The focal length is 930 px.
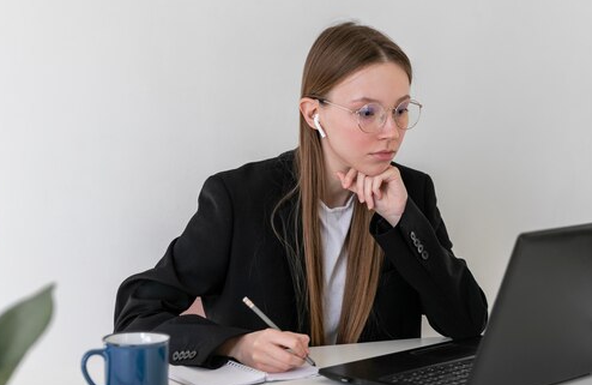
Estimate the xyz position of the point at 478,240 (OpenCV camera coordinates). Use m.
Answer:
(0.54, 0.14, 2.73)

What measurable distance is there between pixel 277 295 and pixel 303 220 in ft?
0.59

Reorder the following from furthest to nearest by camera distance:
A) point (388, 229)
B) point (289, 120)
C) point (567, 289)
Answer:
point (289, 120) → point (388, 229) → point (567, 289)

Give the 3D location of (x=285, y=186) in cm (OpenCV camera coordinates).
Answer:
(-2, -1, 215)

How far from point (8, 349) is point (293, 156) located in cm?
149

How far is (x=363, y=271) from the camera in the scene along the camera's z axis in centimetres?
211

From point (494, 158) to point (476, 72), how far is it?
26 centimetres

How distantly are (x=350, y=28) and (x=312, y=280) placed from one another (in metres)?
0.58

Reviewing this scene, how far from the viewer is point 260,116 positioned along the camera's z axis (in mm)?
2404

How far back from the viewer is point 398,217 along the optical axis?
1.95 meters

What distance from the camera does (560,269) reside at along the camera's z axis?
135 centimetres

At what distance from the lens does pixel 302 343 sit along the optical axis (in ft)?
5.21

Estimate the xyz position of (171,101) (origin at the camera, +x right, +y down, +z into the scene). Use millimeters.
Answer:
(-306, -225, 2297)

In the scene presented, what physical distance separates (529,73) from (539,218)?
43 cm

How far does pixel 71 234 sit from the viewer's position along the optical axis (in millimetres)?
2241

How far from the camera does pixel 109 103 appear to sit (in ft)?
7.32

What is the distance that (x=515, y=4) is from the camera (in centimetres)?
266

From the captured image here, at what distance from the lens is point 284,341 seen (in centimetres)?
158

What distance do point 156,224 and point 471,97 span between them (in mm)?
969

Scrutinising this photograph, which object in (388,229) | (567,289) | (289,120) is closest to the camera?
(567,289)

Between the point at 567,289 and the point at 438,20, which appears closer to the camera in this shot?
the point at 567,289

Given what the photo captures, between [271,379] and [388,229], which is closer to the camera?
[271,379]

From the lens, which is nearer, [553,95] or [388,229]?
[388,229]
